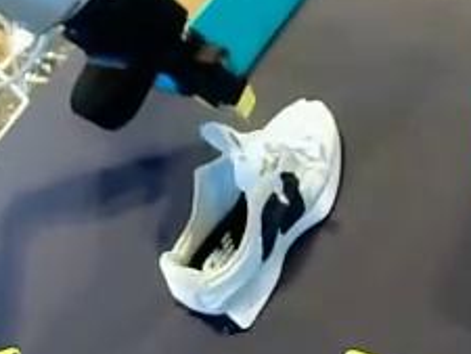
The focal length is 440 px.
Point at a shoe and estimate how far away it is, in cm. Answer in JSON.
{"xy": [273, 181], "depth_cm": 44.6}
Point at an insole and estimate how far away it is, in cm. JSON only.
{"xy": [222, 239], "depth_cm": 48.7}
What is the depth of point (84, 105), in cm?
32.9
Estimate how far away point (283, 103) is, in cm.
61.0
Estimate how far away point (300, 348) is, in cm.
42.5
